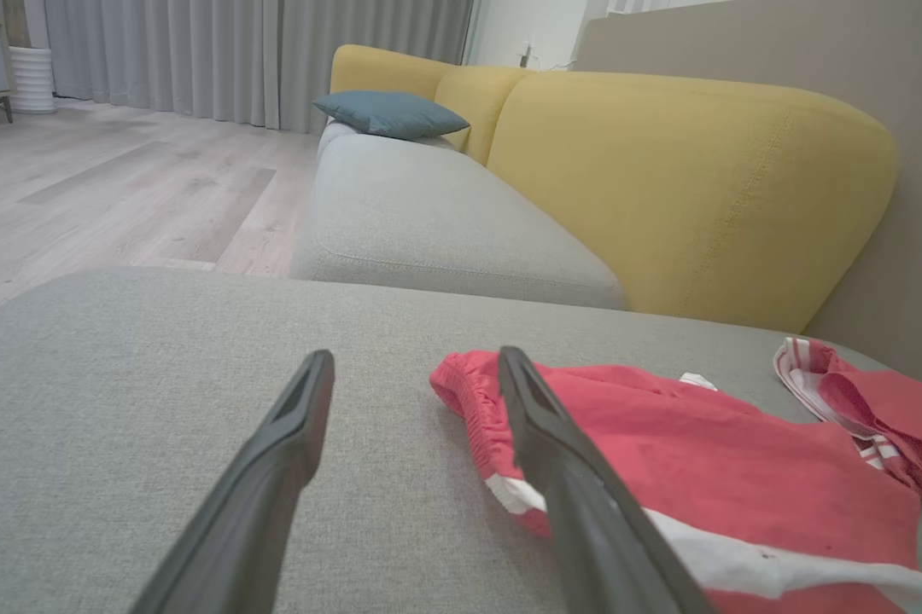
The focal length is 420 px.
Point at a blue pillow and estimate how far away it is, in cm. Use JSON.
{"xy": [384, 113], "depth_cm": 156.4}
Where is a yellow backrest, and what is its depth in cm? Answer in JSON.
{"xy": [714, 180], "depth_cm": 62.1}
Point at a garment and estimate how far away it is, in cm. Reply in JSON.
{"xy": [752, 484], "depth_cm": 22.7}
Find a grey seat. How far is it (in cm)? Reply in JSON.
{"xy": [61, 429], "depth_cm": 22.9}
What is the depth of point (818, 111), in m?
0.553
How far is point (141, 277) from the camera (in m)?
0.403
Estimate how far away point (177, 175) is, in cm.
187.9
